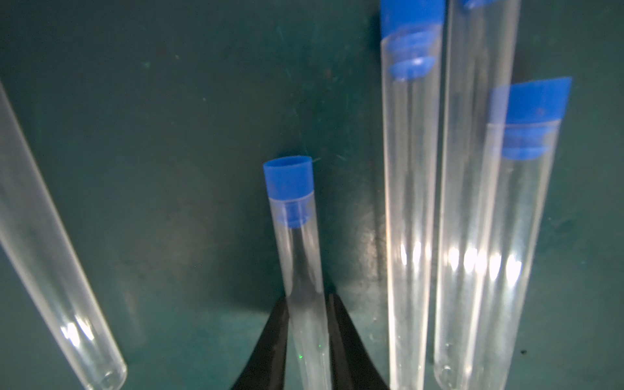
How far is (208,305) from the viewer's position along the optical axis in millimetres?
91

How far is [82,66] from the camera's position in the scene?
67mm

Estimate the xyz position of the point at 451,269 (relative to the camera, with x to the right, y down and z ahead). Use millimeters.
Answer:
(54, 28, 83)

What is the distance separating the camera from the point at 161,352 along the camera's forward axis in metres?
0.10

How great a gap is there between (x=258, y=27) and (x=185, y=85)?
0.091 feet

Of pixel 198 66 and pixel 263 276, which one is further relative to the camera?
pixel 263 276

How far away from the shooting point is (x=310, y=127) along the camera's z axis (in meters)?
0.07

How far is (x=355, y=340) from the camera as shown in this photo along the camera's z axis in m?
0.07

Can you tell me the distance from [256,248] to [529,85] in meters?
0.10

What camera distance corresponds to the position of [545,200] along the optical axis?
76mm

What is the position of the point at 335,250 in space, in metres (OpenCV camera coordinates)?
(0.010, 0.021, 0.084)

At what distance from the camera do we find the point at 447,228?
7.9cm

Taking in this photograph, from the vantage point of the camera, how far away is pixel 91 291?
9.0cm

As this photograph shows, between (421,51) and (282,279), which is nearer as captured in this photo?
(421,51)

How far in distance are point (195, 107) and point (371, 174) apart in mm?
61

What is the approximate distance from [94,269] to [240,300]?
0.06 metres

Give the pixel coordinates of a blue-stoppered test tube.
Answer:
(300, 256)

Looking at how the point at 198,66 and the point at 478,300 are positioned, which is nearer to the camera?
the point at 198,66
